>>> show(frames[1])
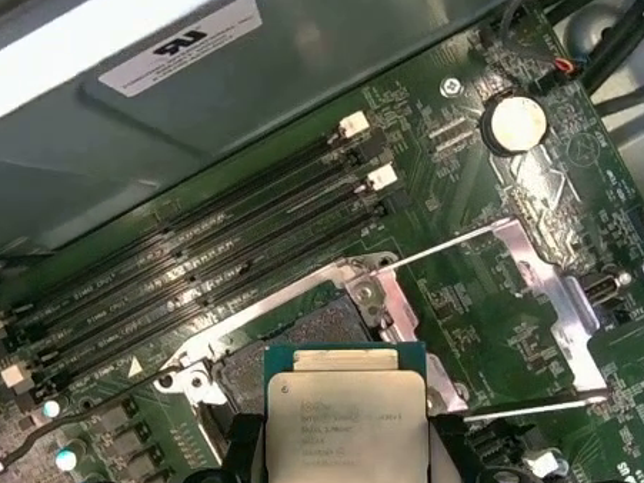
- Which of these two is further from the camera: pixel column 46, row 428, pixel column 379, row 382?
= pixel column 46, row 428
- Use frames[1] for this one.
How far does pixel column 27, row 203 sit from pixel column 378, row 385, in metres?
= 0.107
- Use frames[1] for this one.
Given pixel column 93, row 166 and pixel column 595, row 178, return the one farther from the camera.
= pixel column 595, row 178
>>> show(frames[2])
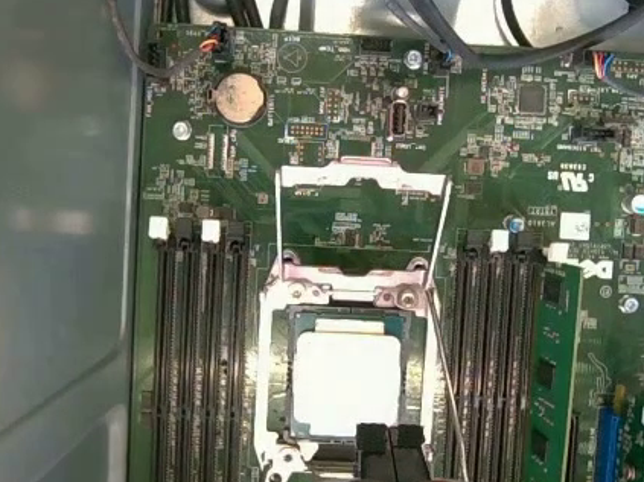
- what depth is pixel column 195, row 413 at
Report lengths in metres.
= 0.262
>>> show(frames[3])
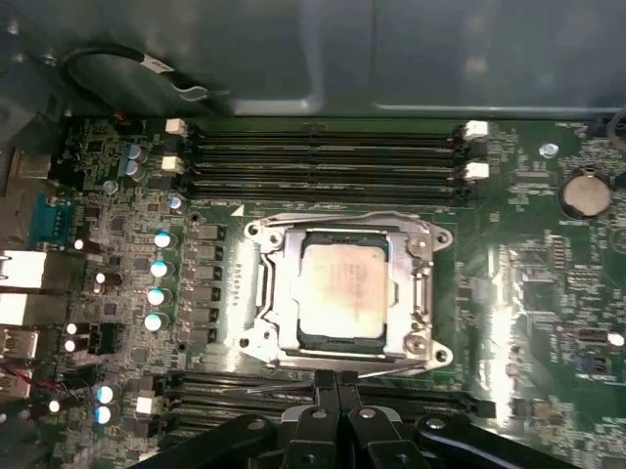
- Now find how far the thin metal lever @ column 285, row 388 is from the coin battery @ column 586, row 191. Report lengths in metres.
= 0.170
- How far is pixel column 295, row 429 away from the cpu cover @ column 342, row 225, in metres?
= 0.106
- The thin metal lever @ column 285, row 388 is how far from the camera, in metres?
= 0.184
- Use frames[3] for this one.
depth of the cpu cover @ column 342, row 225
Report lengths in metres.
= 0.193
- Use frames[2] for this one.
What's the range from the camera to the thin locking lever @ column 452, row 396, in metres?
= 0.257
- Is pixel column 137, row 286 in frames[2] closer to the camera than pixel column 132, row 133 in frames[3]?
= No.
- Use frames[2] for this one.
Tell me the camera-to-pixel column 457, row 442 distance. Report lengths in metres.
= 0.260
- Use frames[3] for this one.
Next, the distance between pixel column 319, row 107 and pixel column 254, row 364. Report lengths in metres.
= 0.133
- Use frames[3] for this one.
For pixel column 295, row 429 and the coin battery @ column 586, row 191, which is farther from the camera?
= coin battery @ column 586, row 191
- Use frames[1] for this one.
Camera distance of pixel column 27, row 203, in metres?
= 0.151
